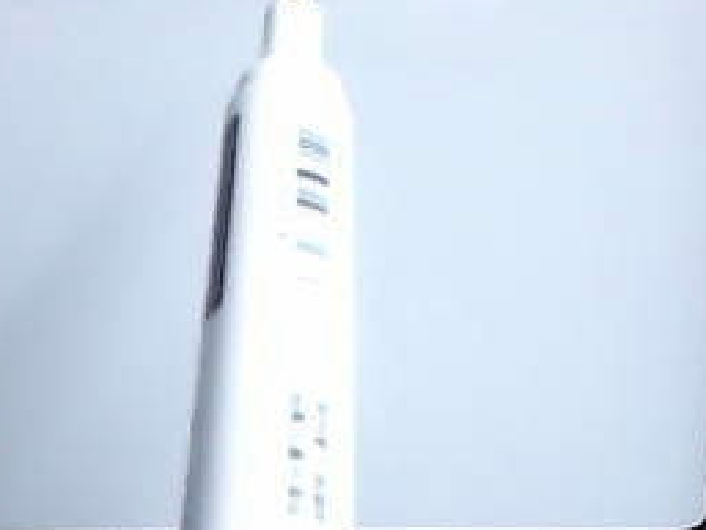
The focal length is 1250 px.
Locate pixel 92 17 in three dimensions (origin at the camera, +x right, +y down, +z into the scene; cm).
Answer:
(-8.0, -7.5, 38.7)

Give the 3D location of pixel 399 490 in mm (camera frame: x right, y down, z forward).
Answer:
(18, 85, 465)

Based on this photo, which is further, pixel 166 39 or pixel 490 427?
pixel 490 427

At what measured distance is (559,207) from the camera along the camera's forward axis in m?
0.409

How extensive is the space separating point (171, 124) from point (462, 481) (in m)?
0.171

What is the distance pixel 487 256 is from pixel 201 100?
107mm

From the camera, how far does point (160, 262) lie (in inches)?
16.72

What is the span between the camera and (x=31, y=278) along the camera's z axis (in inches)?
16.92

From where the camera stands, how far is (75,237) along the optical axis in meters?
0.422

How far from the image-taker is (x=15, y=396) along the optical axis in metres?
0.453

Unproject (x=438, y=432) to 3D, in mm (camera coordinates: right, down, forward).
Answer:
(31, 61, 453)

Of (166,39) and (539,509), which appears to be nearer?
(166,39)

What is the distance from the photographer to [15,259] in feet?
1.400

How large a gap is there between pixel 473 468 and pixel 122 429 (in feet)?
0.428

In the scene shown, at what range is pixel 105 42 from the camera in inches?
15.38

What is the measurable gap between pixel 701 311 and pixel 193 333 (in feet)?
0.578

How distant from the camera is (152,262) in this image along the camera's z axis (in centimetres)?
42.5

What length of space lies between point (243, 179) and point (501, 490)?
0.357 m

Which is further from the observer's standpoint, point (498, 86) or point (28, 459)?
point (28, 459)

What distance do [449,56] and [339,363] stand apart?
28.3 centimetres

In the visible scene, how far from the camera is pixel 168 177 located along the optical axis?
1.345ft
